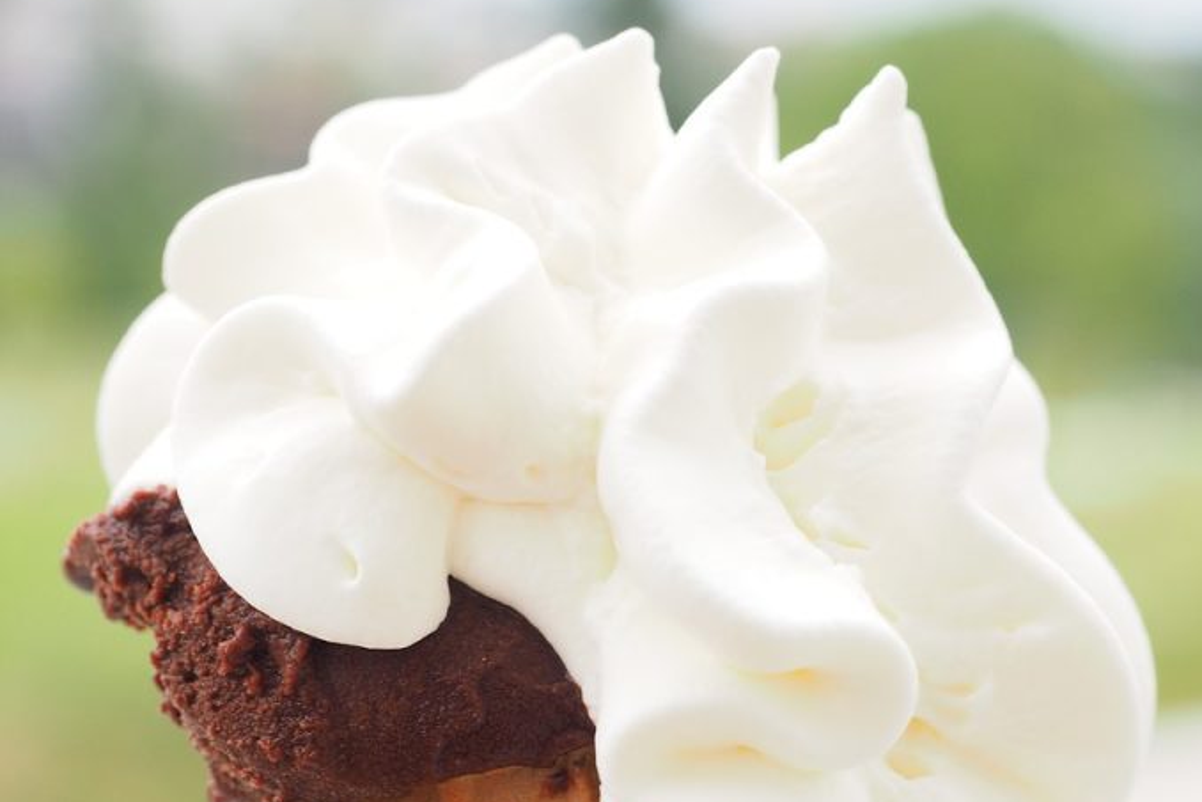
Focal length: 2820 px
Prompt: The whipped cream swirl at pixel <679, 518> from the chocolate ice cream scoop at pixel <323, 689>, distance in m? A rough figure will do.
Response: The whipped cream swirl at pixel <679, 518> and the chocolate ice cream scoop at pixel <323, 689> sit about 0.04 meters from each other.

